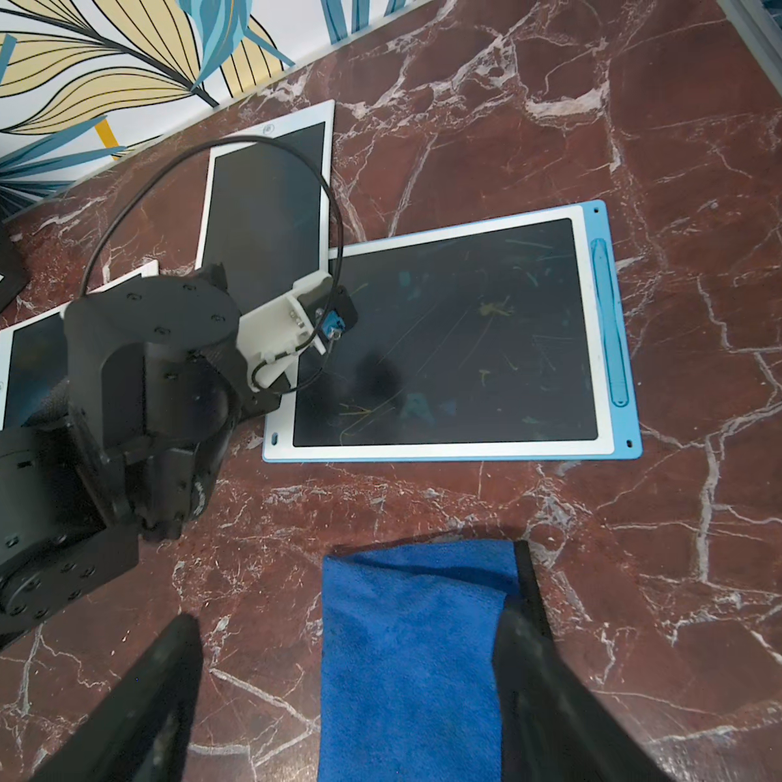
With respect to the gripper tips, the lateral displacement of the blue-edged drawing tablet near (478, 365) is 10.2 centimetres right.
Along the tool axis, the blue-edged drawing tablet near (478, 365) sits beyond the tool tip by 25.3 centimetres.
For the fingers to line up with the blue cloth near (413, 601), the hand should shift 4.4 centimetres right.
Looking down the gripper's axis, the fingertips are behind the blue cloth near (413, 601) by 14.1 centimetres.
